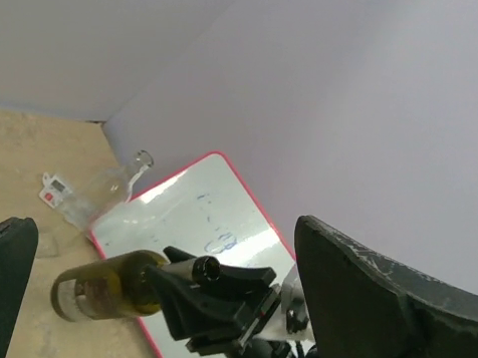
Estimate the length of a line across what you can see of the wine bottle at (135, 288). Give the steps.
Real size ≈ 7.4 cm
Edges: (130, 252), (140, 316)
Size in the image = √((140 - 130)² + (316 - 252)²) = 65 px
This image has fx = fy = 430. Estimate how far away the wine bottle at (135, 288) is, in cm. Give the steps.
Distance from the camera = focal length · real size / size in the image = 430 · 7.4 / 65 = 49.0 cm
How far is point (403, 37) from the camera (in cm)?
76.3
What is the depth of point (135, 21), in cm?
83.2
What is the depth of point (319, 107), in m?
0.83
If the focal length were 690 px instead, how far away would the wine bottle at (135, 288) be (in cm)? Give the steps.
Distance from the camera = focal length · real size / size in the image = 690 · 7.4 / 65 = 78.6 cm
